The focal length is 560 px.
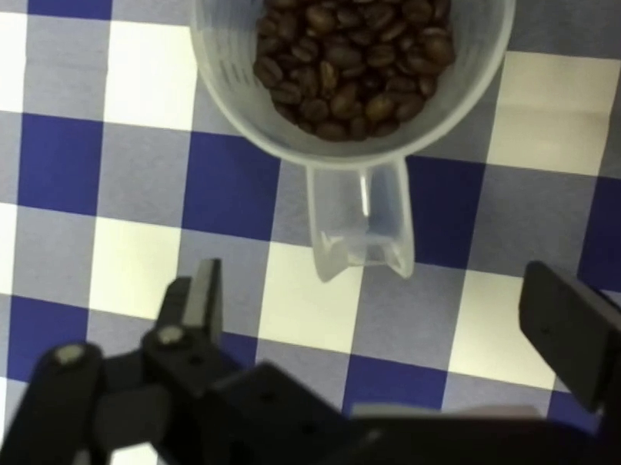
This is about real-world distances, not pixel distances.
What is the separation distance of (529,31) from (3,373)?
0.281 m

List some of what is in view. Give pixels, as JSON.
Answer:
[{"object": "clear jug", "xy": [235, 71]}]

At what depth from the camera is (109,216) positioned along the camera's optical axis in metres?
0.250

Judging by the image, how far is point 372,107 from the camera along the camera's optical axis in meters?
0.198

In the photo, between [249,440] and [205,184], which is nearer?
[249,440]

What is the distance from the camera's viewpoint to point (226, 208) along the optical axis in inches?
9.56

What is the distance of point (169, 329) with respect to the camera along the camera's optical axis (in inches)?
4.55

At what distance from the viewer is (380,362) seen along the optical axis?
0.805 feet

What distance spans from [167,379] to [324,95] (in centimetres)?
12.8

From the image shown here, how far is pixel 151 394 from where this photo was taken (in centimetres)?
10.9

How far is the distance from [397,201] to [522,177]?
0.094 metres

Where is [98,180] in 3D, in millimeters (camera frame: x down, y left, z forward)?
(-24, 96, 248)

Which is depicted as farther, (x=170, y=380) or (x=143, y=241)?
(x=143, y=241)

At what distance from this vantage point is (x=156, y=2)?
23.2 centimetres

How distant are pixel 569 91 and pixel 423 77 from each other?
0.064 m

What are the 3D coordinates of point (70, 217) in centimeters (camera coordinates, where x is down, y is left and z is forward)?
(-0.7, 11.1, 25.2)

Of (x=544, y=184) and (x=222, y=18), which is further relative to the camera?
(x=544, y=184)

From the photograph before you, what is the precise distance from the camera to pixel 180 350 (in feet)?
0.361
